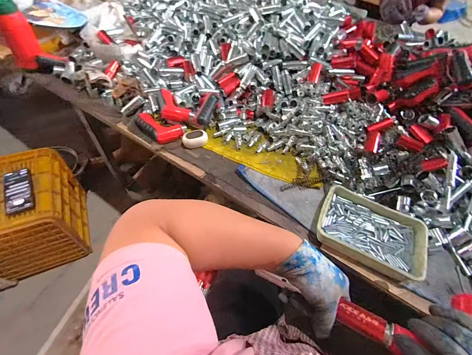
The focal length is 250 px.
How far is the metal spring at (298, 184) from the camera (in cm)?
58.9
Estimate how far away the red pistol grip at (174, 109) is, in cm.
66.9
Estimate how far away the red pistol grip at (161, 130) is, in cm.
65.8
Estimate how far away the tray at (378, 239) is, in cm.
51.2
